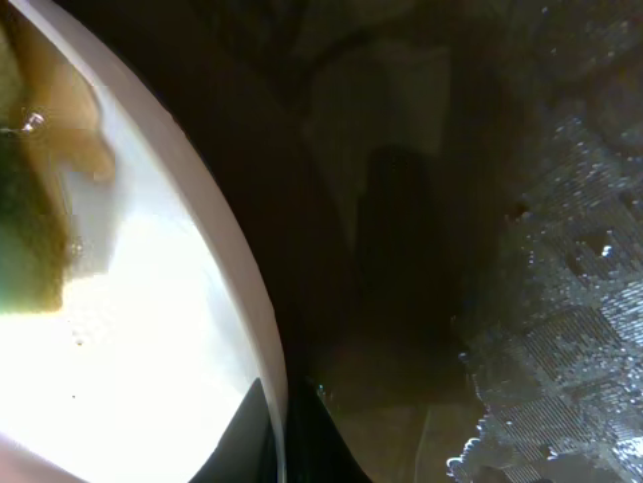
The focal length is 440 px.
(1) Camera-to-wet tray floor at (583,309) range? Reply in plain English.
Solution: Maybe 0.071 m.
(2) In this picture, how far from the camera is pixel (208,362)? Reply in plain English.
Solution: Pixel (208,362) sits about 0.099 m away.
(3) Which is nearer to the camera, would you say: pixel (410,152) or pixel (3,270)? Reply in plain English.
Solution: Pixel (410,152), by the look of it.
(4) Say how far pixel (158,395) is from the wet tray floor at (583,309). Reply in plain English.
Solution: Looks like 0.098 m.
